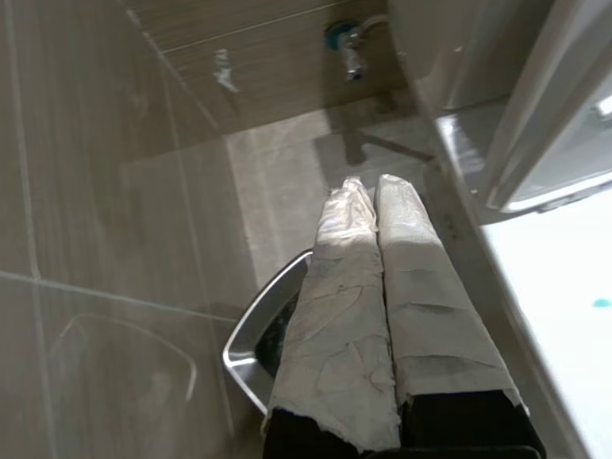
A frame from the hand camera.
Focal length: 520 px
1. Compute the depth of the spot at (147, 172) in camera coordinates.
approximately 500 mm
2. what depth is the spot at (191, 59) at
approximately 691 mm
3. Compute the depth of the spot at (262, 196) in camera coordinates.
approximately 890 mm
